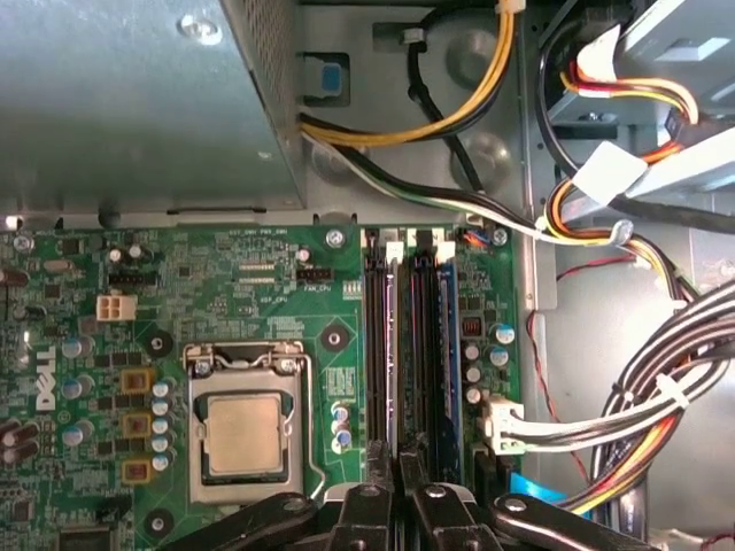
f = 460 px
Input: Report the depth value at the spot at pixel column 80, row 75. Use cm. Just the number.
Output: 8.4
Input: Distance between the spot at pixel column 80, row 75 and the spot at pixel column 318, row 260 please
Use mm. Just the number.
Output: 122
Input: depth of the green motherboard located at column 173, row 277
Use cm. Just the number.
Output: 19.4
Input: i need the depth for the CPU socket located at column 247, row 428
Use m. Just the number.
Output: 0.187
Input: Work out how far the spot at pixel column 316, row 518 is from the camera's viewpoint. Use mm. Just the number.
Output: 95
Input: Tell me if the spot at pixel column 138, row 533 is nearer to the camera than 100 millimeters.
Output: No.
